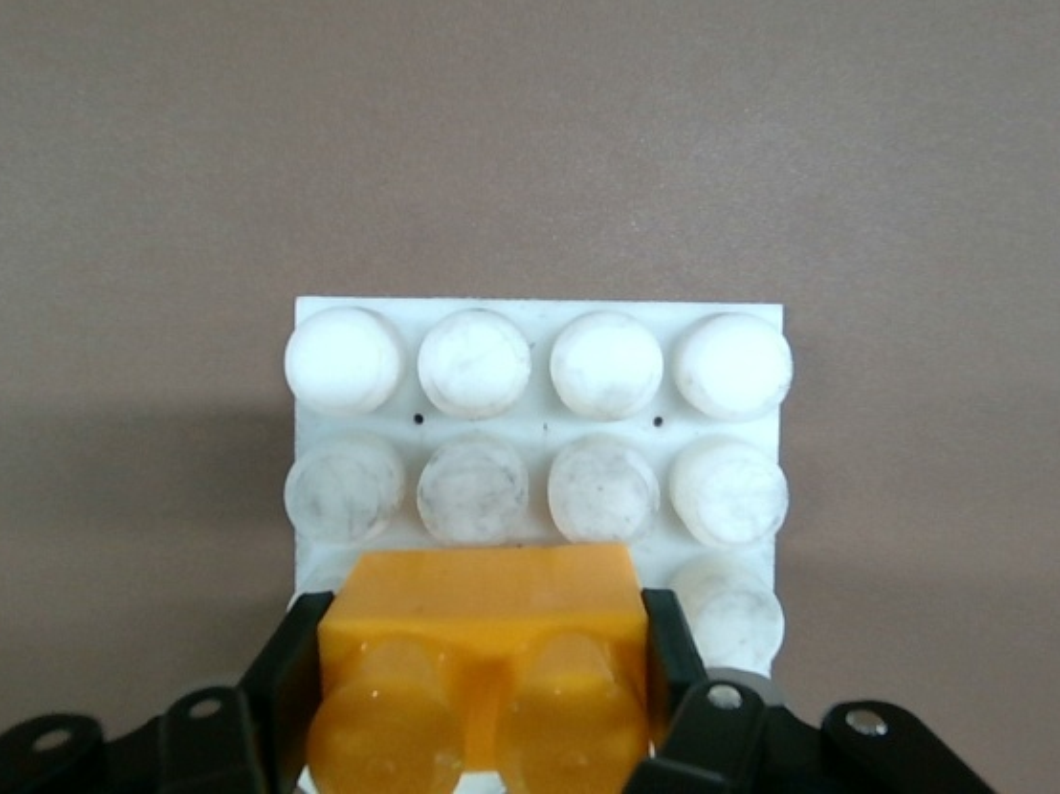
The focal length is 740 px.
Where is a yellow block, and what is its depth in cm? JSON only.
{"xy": [473, 659], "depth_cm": 13.4}
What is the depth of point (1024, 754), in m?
0.20
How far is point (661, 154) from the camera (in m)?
0.20
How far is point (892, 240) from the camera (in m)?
0.20
